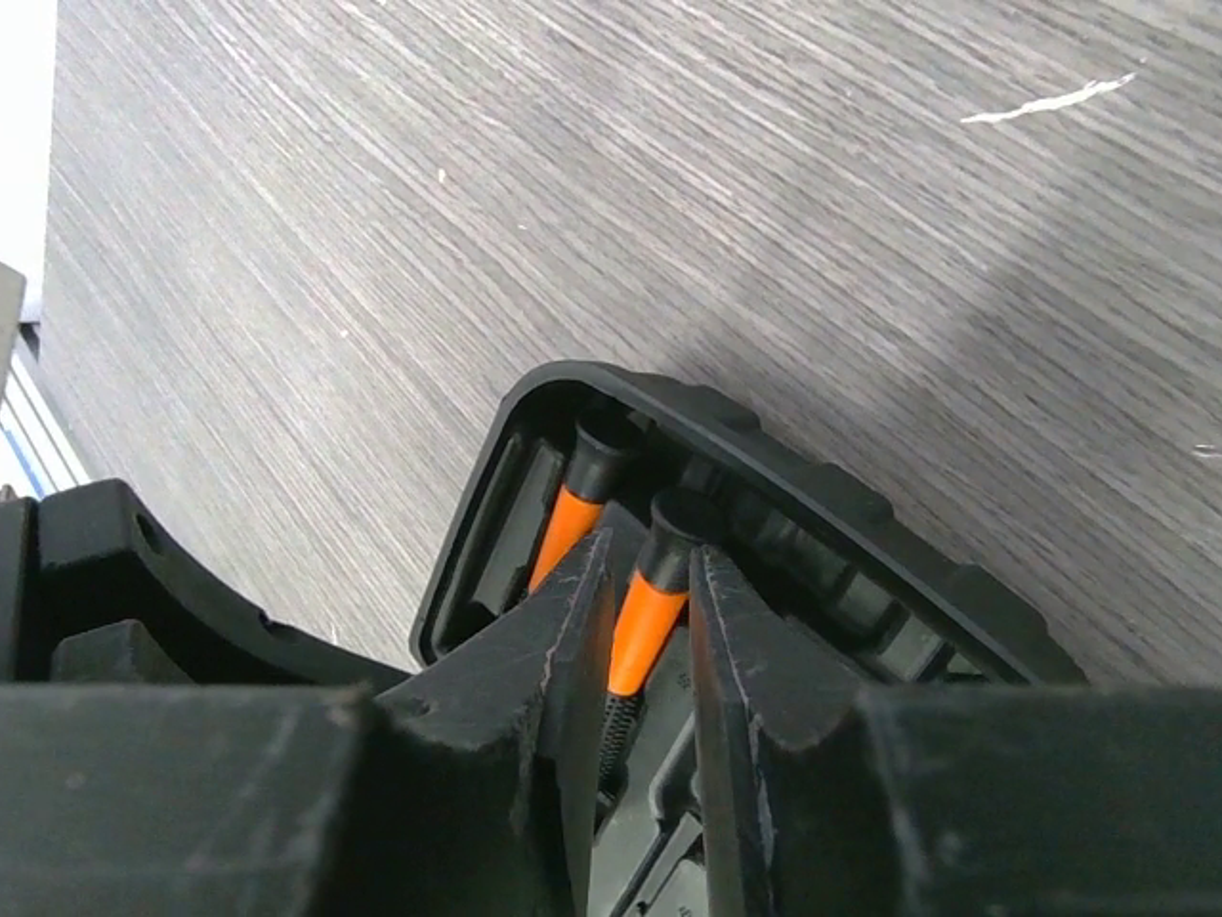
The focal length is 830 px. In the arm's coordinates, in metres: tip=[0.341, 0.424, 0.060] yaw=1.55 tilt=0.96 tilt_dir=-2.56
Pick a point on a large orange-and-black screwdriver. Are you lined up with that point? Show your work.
Large orange-and-black screwdriver: at (686, 520)
Spot straight below the gripper: (677, 545)
Gap right in the image ≈ -0.001 m
Gap up in the image ≈ 0.004 m
Image right, in the arm's axes = (cos(yaw), sin(yaw)) = (cos(1.55), sin(1.55)) = (0.021, 1.000)
Image up, in the arm's axes = (-sin(yaw), cos(yaw)) = (-1.000, 0.021)
Move = gap right × image right + gap up × image up = -0.001 × (0.021, 1.000) + 0.004 × (-1.000, 0.021) = (-0.004, -0.001) m
Target = tip + move = (0.341, 0.424) + (-0.004, -0.001) = (0.337, 0.423) m
Length of the move = √((-0.004)² + (-0.001)²) = 0.004 m
Lined up (within 0.02 m)? 0.004 < 0.02, so yes
